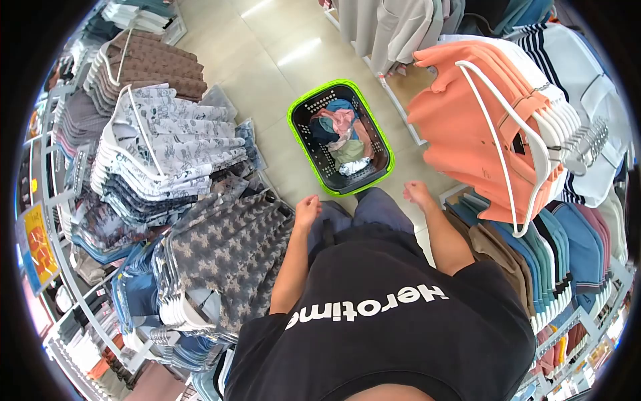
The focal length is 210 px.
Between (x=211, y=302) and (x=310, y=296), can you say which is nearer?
(x=310, y=296)

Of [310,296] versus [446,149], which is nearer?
[310,296]

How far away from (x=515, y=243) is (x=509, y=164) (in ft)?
0.870

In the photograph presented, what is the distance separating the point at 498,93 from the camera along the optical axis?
8.70 inches

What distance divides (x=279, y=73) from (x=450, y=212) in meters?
1.468

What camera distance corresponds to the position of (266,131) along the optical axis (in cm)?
144.1

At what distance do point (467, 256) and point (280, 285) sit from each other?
44.0cm

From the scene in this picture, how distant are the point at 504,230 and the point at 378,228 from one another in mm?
425

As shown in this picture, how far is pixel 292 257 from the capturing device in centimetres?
50.2

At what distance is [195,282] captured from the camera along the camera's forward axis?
443mm

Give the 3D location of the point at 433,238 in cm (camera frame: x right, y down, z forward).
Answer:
(28.7, 9.4, 45.6)

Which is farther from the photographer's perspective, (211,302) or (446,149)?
(446,149)

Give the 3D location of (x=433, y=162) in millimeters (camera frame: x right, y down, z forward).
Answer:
(536, -189, 863)

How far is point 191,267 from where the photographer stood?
1.520 feet

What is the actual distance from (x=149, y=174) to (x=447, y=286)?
74.3 centimetres

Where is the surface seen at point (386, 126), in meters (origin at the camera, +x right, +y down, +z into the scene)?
(0.468, -0.541, 1.364)

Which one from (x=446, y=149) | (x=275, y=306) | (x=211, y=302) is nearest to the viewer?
(x=275, y=306)

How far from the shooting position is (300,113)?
0.965 metres

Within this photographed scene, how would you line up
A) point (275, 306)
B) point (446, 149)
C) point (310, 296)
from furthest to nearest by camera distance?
point (446, 149)
point (275, 306)
point (310, 296)

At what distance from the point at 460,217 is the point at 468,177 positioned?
0.313 meters

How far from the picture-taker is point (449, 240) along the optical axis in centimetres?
41.0

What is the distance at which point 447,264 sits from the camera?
0.372 metres

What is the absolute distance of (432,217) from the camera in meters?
0.501
